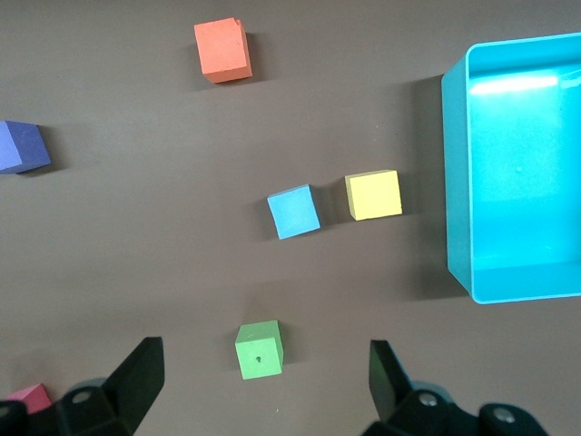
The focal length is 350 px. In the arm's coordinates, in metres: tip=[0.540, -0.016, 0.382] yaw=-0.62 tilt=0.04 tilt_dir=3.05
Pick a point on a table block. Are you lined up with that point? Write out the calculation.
Table block: at (374, 195)
Going straight down, the gripper lands at: (291, 230)
Gap right in the picture: about 0.113 m
Gap up in the picture: about 0.048 m
Picture right, in the arm's axes = (cos(yaw), sin(yaw)) = (cos(-0.62), sin(-0.62)) = (0.814, -0.581)
Picture up, in the arm's axes = (-sin(yaw), cos(yaw)) = (0.581, 0.814)
Move = gap right * picture right + gap up * picture up = 0.113 * (0.814, -0.581) + 0.048 * (0.581, 0.814) = (0.120, -0.027) m
New position = tip + move = (0.540, -0.016) + (0.120, -0.027) = (0.660, -0.043) m
Length of the move = sqrt(0.120^2 + (-0.027)^2) = 0.123 m
Lined up (within 0.02 m)? 0.123 >= 0.02, so no
